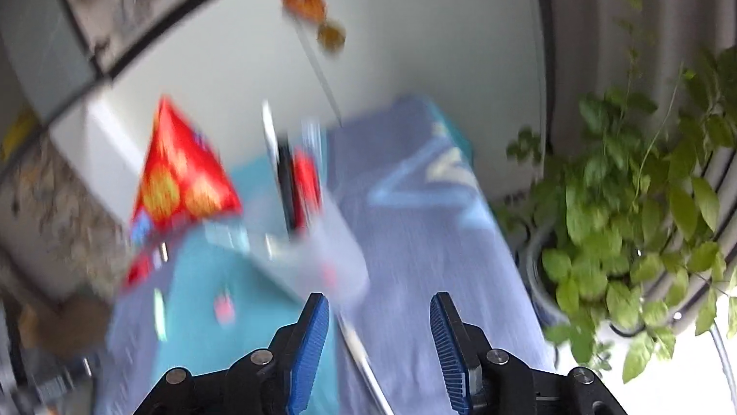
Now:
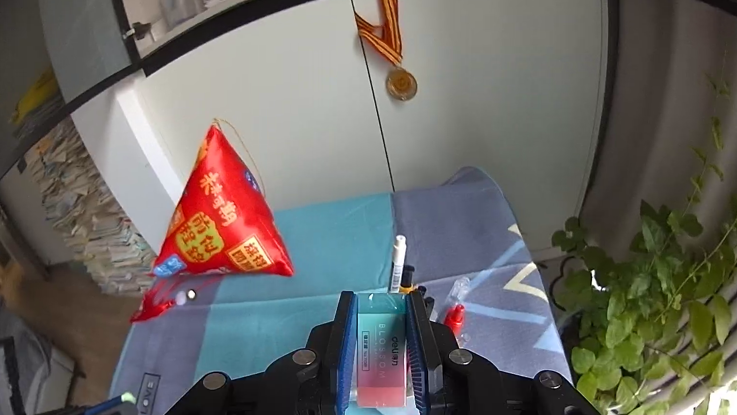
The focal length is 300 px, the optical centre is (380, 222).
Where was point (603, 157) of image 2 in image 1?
[558, 74]
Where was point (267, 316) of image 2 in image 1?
[222, 250]
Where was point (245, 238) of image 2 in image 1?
[197, 187]
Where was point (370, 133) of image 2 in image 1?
[314, 88]
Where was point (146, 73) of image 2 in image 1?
[111, 80]
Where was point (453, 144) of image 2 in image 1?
[395, 83]
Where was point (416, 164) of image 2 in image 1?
[365, 109]
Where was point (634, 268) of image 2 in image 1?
[589, 156]
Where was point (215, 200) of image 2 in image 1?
[169, 161]
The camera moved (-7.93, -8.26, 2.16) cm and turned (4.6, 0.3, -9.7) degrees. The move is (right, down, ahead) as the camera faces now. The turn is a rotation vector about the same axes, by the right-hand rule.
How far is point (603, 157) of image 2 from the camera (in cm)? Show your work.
Same point in image 1: (558, 74)
Lens distortion: too large to triangulate
Depth by eye ~ 64.1 cm
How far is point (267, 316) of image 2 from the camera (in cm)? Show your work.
Same point in image 1: (222, 250)
Lens distortion: too large to triangulate
Depth by eye ~ 32.5 cm
